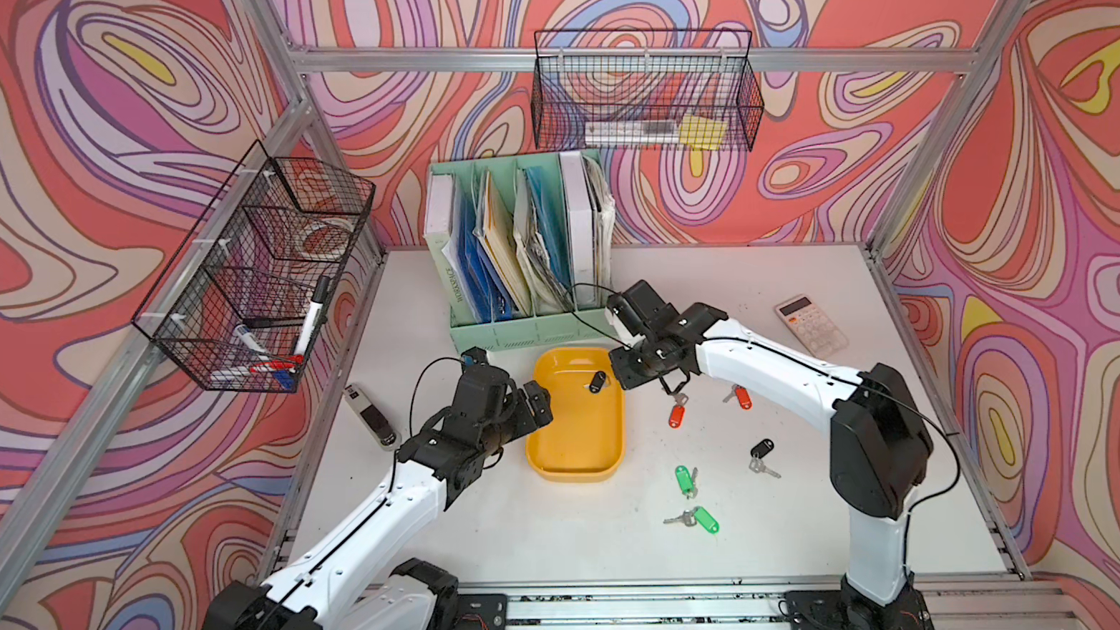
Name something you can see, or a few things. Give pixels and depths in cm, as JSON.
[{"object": "key with green square-ish tag", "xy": [698, 516], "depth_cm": 84.8}, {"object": "key with long green tag", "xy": [687, 480], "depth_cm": 88.7}, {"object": "pink calculator", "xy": [804, 314], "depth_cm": 108.8}, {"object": "green file organizer rack", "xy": [520, 245], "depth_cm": 92.6}]
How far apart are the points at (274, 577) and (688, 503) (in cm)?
59.9
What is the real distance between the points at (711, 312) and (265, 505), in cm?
79.1
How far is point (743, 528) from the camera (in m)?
0.838
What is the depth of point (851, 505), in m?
0.535
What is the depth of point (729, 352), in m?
0.596
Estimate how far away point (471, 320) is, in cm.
101.2
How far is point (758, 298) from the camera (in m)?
1.138
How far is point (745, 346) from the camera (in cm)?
59.4
